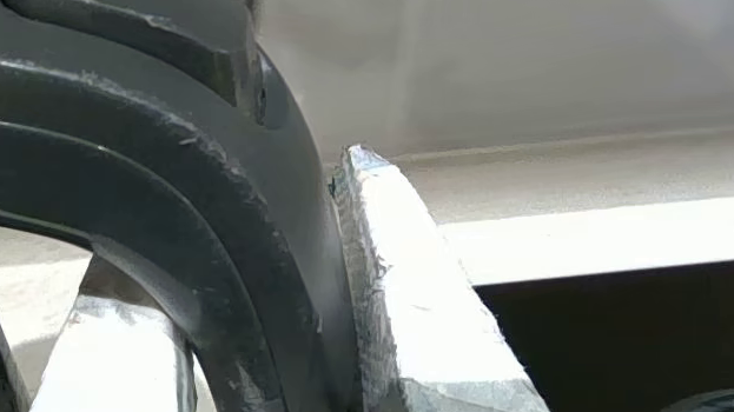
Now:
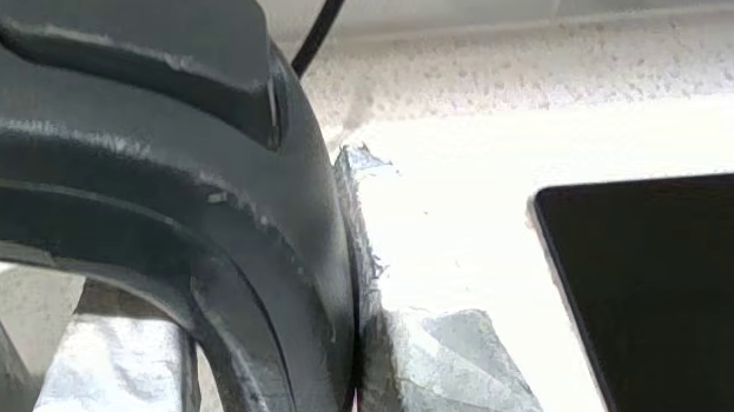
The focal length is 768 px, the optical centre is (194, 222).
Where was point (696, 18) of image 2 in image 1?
[500, 157]
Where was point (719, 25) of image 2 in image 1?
[518, 162]
